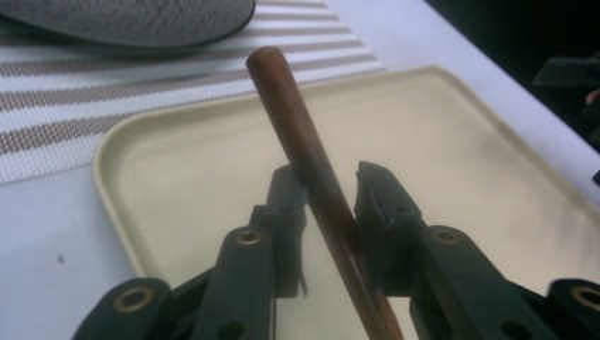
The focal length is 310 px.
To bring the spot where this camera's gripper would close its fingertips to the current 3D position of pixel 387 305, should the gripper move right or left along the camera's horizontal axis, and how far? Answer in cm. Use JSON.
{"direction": "right", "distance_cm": 1.7}

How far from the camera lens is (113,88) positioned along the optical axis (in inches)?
6.73

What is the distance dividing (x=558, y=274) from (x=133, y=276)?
296mm

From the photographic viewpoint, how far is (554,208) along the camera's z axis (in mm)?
294

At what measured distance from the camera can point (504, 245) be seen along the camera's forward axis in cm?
23.3

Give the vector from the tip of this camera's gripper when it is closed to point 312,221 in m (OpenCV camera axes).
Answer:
(-0.003, 0.021, 0.057)

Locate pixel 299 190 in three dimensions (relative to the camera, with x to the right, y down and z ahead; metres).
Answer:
(0.000, 0.006, 0.089)

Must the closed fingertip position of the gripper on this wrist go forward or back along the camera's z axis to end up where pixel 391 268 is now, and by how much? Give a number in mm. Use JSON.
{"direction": "back", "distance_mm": 35}

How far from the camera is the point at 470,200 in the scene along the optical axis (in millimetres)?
248

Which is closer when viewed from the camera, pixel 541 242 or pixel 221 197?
pixel 221 197

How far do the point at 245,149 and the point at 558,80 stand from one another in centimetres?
29.2

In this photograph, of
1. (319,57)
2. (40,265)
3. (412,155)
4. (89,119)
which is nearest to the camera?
(40,265)

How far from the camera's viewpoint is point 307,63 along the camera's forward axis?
0.270 meters

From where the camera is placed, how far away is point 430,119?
29.8 cm

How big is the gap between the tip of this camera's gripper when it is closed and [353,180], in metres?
0.094

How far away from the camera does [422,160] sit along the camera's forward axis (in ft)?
0.824

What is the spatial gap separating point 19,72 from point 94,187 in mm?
76

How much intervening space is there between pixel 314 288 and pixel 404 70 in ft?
0.822

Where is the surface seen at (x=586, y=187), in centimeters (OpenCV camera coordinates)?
(34.0, 2.1, 36.2)

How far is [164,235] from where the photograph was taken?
135mm

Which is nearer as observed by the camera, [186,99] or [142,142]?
[142,142]

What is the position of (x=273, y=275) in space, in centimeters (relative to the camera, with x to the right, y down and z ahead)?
(-0.5, 2.2, 6.4)

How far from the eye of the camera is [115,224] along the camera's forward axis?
0.119 m

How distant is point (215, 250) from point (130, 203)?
0.043 m

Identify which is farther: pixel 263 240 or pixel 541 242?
pixel 541 242

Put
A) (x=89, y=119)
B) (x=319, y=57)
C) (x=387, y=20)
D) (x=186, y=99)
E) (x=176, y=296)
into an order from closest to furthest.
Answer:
(x=176, y=296) → (x=89, y=119) → (x=186, y=99) → (x=319, y=57) → (x=387, y=20)

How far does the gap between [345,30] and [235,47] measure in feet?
0.514
